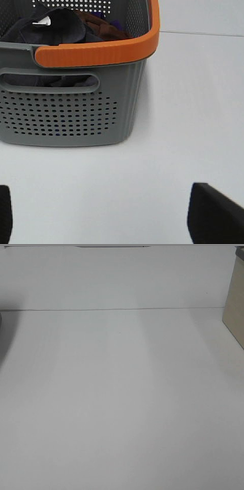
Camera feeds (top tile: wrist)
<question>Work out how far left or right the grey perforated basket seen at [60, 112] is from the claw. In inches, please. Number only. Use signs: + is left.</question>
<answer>1.9</answer>
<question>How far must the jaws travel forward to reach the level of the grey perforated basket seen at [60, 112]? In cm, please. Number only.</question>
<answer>27.1</answer>
